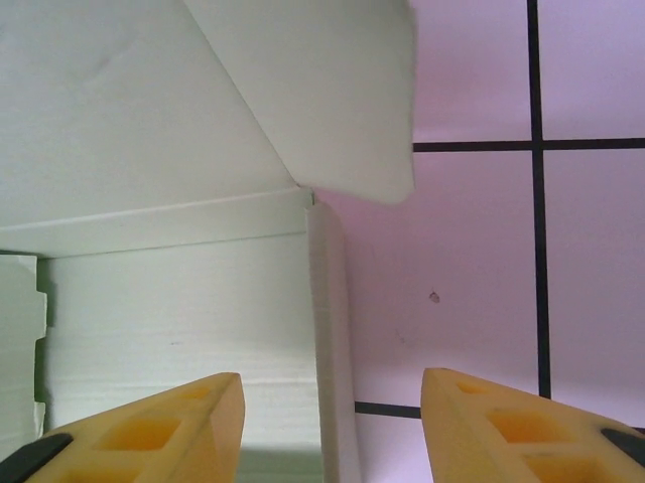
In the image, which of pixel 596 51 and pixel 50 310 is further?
pixel 50 310

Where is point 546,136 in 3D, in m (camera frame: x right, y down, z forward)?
(0.085, -0.041, 0.149)

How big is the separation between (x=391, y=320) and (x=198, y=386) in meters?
0.085

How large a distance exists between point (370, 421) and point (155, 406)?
0.093 metres

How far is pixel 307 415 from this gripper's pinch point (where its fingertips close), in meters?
0.064

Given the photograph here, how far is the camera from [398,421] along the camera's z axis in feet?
0.470

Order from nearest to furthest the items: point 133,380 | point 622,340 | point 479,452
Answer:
point 479,452, point 622,340, point 133,380

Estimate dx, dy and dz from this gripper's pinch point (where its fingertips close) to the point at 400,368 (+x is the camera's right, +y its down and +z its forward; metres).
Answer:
(0.027, 0.011, 0.053)

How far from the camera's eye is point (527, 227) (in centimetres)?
14.5

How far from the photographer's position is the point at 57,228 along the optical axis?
147mm

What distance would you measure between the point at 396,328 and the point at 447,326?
0.019 metres

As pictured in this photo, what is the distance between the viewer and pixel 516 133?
15.1cm

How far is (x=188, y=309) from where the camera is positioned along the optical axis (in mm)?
165

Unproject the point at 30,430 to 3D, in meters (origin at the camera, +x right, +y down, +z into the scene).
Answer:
(-0.123, 0.078, 0.166)

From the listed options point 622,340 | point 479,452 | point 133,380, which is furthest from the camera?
point 133,380

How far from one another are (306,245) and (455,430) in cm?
9.9

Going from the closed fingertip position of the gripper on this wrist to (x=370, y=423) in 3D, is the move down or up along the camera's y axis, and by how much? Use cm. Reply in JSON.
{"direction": "down", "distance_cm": 3.1}

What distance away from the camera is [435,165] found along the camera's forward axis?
15.5 cm

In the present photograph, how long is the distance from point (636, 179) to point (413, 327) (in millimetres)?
95

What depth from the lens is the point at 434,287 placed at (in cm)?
14.8

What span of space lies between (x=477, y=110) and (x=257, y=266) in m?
0.107

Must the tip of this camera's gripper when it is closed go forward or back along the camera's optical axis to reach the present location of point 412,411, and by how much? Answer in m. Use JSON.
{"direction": "forward", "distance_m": 0.050}

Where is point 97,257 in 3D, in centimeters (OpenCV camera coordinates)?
(-10.0, 0.5, 17.6)

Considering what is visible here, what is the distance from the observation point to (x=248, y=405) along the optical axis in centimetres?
15.4

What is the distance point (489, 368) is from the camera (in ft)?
0.460

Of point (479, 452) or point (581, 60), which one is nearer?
point (479, 452)

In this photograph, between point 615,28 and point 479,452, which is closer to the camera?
point 479,452
